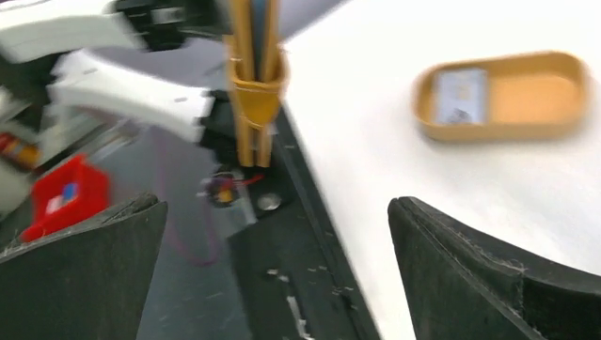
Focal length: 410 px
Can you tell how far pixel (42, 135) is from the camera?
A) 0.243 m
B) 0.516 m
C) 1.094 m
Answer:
C
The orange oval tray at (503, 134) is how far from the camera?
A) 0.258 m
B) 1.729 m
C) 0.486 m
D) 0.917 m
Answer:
C
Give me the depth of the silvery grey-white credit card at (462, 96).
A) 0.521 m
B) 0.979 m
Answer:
A
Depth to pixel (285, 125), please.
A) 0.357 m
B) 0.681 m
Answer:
B
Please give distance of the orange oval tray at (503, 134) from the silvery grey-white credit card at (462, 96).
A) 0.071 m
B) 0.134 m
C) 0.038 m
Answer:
A
